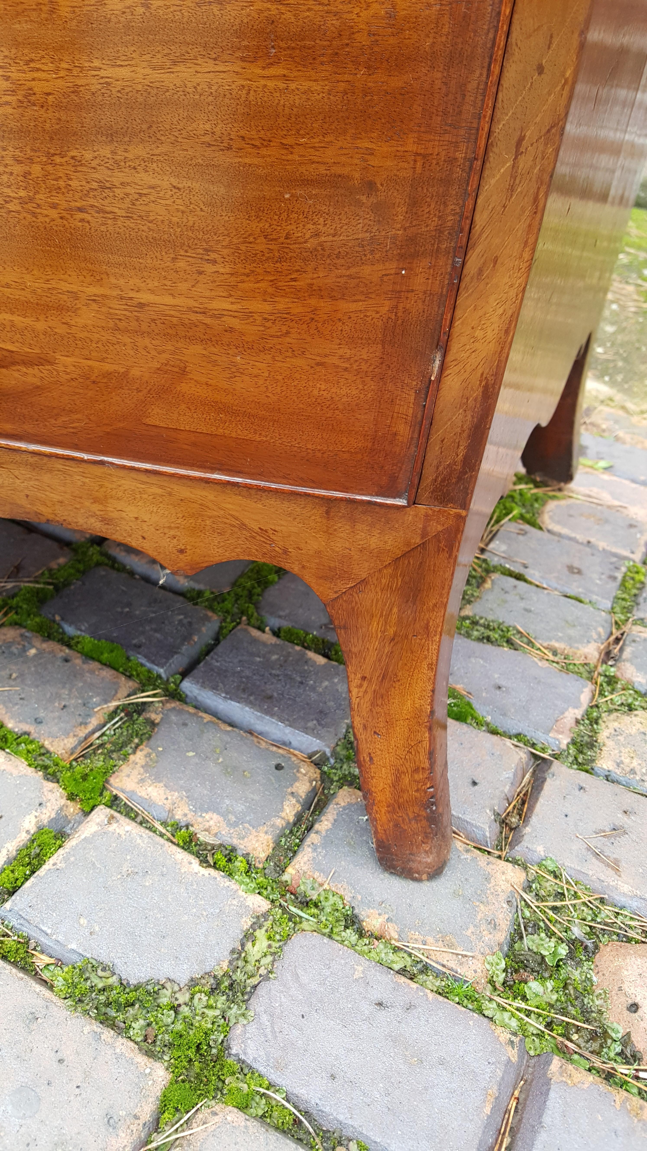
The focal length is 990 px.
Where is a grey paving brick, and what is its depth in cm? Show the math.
Pixel: (412, 903)
Edge pixels: (304, 840), (509, 937)
Apparent size = sqrt((509 - 304)^2 + (937 - 840)^2) = 227 px
Physical size ≈ 11.5 cm
Depth = focal length * physical size / apparent size = 990 * 11.5 / 227 = 50.2 cm
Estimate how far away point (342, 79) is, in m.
0.34
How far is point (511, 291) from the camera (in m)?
0.37
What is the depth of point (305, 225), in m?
0.36
